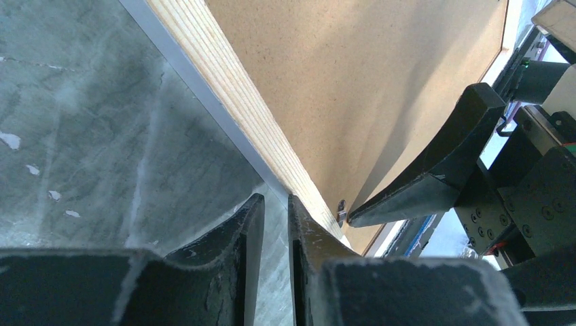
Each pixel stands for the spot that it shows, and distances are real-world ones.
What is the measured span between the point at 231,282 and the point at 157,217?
0.07 metres

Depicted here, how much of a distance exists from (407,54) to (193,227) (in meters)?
0.17

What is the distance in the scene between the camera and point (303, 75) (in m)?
0.14

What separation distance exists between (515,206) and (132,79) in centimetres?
18.7

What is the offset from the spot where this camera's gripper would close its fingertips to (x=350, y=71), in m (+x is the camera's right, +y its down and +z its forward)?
(0.041, -0.070, 0.015)

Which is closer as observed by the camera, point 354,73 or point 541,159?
point 541,159

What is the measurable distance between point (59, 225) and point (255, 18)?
103 mm

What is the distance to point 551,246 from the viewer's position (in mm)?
132

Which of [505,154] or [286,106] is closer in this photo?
[286,106]

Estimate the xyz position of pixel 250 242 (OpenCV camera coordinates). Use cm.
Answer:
(-1.3, 2.7, 10.2)

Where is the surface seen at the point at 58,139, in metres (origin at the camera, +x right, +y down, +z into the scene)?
(-0.072, -0.008, 0.091)

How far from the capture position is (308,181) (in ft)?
0.50

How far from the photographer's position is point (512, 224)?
0.16 m

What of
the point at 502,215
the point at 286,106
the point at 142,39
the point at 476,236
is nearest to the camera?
the point at 142,39

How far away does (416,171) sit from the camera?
18.1cm

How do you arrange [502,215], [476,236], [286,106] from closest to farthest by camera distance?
[286,106], [502,215], [476,236]

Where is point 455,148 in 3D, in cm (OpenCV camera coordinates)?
(9.3, -0.9, 16.1)

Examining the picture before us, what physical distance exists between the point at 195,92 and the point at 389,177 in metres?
0.18

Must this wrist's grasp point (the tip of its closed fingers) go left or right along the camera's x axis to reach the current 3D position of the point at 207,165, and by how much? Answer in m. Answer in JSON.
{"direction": "left", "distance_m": 0.030}

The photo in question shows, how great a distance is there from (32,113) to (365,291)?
0.10 m

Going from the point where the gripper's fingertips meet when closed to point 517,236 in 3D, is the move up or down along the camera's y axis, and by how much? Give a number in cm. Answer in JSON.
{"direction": "down", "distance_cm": 2.4}

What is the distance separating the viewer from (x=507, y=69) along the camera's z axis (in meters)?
0.43

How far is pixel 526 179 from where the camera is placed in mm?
143

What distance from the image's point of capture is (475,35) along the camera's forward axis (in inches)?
10.77

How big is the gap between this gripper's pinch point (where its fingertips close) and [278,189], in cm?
0.6

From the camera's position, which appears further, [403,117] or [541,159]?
[403,117]

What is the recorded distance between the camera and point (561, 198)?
0.407ft
